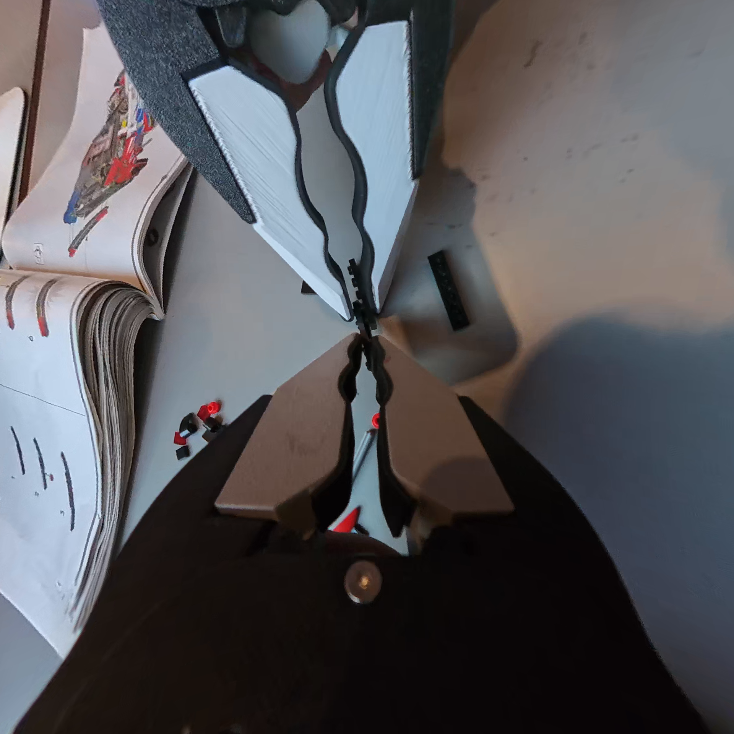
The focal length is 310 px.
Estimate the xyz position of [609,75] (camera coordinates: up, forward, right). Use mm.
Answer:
(127, 134, 106)

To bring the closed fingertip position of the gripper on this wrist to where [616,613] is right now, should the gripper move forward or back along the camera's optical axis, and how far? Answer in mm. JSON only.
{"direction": "back", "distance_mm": 103}

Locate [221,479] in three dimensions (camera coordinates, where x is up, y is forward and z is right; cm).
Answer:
(-2.6, 7.0, -3.3)

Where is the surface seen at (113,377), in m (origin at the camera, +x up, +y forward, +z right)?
(-0.007, 0.202, -0.166)

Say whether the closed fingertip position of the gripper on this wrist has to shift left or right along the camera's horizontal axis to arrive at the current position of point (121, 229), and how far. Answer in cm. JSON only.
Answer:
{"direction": "left", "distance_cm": 16.8}

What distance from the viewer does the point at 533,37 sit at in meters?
0.15

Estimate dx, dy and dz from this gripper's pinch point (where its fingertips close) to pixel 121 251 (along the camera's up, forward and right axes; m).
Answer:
(0.064, 0.057, -0.167)

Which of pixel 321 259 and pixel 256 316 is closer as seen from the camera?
pixel 321 259

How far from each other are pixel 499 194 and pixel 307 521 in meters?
0.16

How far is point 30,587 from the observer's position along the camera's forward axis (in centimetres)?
24.6

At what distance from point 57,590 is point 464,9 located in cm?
45.4

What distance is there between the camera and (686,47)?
125 millimetres

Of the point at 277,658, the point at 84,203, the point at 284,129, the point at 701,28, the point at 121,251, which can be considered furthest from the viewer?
the point at 84,203

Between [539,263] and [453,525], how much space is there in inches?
4.90

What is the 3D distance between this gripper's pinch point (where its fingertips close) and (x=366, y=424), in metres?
0.05

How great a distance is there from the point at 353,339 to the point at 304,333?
0.213ft

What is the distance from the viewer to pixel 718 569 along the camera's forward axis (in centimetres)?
10.8

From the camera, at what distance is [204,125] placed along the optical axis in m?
0.09

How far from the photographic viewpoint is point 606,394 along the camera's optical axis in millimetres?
124

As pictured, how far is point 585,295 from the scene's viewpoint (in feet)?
0.43

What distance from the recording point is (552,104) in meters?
0.14

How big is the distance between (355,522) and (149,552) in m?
0.11

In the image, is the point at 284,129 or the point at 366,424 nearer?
the point at 284,129

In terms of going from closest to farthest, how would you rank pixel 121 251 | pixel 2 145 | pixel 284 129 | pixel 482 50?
pixel 284 129 < pixel 482 50 < pixel 121 251 < pixel 2 145

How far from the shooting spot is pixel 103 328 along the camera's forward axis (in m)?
0.19

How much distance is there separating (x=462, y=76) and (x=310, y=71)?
0.316 feet

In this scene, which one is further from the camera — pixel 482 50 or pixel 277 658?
pixel 482 50
